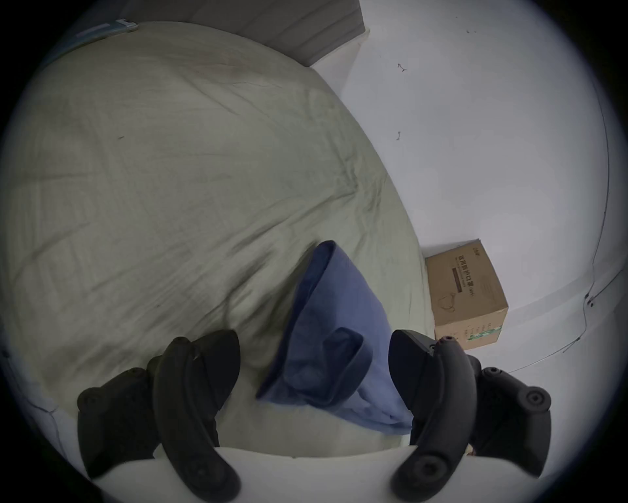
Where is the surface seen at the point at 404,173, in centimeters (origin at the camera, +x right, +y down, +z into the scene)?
(53.1, -46.3, 94.8)

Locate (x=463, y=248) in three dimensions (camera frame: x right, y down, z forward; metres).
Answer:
(1.120, -0.032, 1.109)

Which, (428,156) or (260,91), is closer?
(260,91)

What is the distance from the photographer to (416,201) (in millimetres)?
1036

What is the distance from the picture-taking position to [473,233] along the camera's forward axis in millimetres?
1021

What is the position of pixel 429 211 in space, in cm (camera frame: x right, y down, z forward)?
(75.6, -26.8, 105.0)

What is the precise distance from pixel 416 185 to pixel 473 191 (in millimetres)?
401

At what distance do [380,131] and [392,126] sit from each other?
0.077 metres

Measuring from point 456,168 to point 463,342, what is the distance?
44.80 inches

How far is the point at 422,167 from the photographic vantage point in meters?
0.889

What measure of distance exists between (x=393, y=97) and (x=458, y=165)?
20.87 inches

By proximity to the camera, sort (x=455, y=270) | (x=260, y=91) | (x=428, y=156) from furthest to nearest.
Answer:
(x=455, y=270) → (x=428, y=156) → (x=260, y=91)

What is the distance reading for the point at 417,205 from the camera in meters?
1.051

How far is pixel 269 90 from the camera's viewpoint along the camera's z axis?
201 millimetres

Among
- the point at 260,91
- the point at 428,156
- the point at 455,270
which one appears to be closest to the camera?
the point at 260,91

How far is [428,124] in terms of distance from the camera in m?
0.715

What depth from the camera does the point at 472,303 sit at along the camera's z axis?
2.657 feet

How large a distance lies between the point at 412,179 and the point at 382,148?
0.258 metres

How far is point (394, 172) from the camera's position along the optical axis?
0.963 metres

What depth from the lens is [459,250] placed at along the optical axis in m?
1.123

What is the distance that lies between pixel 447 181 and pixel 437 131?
31.0 cm
